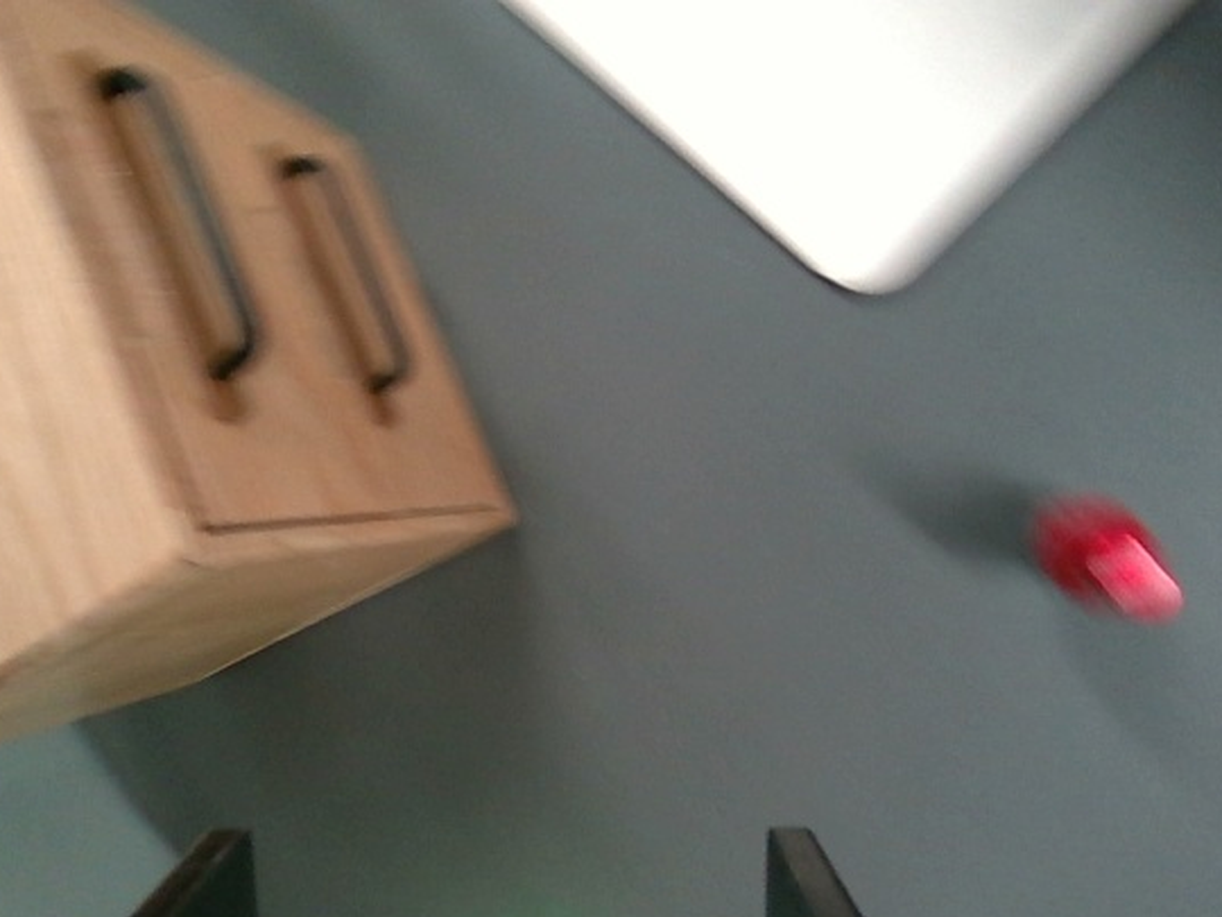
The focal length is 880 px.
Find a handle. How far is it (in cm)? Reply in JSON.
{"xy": [175, 191], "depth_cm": 42.3}
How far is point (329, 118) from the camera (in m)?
0.70
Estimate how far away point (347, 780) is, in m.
0.76
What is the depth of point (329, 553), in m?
0.47
